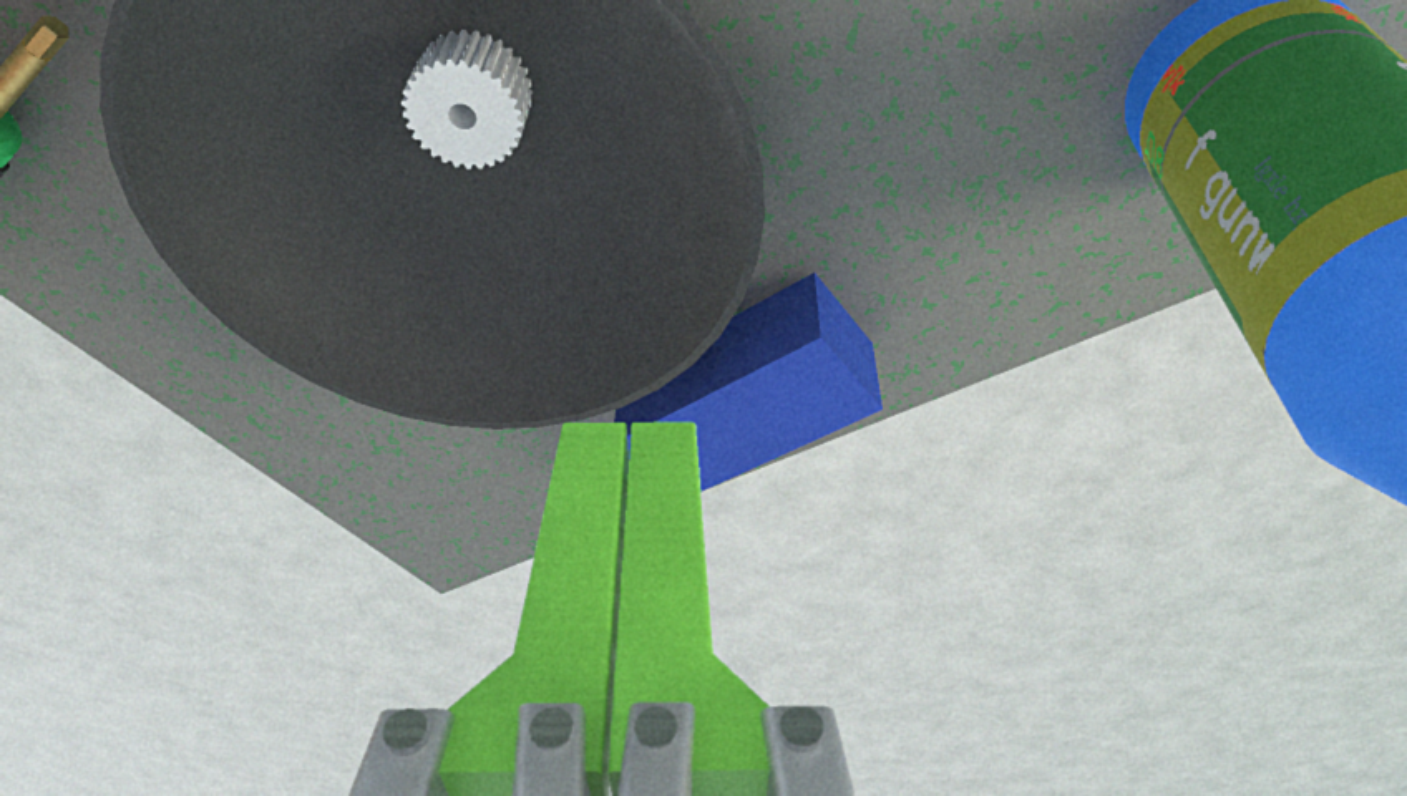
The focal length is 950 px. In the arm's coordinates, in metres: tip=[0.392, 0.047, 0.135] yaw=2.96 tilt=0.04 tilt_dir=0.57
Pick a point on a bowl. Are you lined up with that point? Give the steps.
Bowl: at (418, 242)
Where the gripper would land: (673, 38)
Error right in the picture ≈ -0.085 m
Error up in the picture ≈ -0.079 m
Picture right, in the arm's axes = (cos(yaw), sin(yaw)) = (cos(2.96), sin(2.96)) = (-0.984, 0.181)
Picture up, in the arm's axes = (-sin(yaw), cos(yaw)) = (-0.181, -0.984)
Move = error right × picture right + error up × picture up = -0.085 × (-0.984, 0.181) + (-0.079) × (-0.181, -0.984) = (0.098, 0.062) m
Goal = tip + move = (0.392, 0.047) + (0.098, 0.062) = (0.490, 0.109) m
Length of the move = √(0.098² + 0.062²) = 0.116 m
Lined up (within 0.02 m)? 0.116 ≥ 0.02, so no
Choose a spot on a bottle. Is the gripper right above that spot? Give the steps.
Bottle: at (1295, 206)
Where the gripper would land: (673, 38)
Error right in the picture ≈ 0.132 m
Error up in the picture ≈ -0.008 m
Picture right, in the arm's axes = (cos(yaw), sin(yaw)) = (cos(2.96), sin(2.96)) = (-0.984, 0.181)
Picture up, in the arm's axes = (-sin(yaw), cos(yaw)) = (-0.181, -0.984)
Move = error right × picture right + error up × picture up = 0.132 × (-0.984, 0.181) + (-0.008) × (-0.181, -0.984) = (-0.128, 0.032) m
Goal = tip + move = (0.392, 0.047) + (-0.128, 0.032) = (0.264, 0.079) m
Length of the move = √((-0.128)² + 0.032²) = 0.132 m
Lined up (within 0.02 m)? 0.132 ≥ 0.02, so no
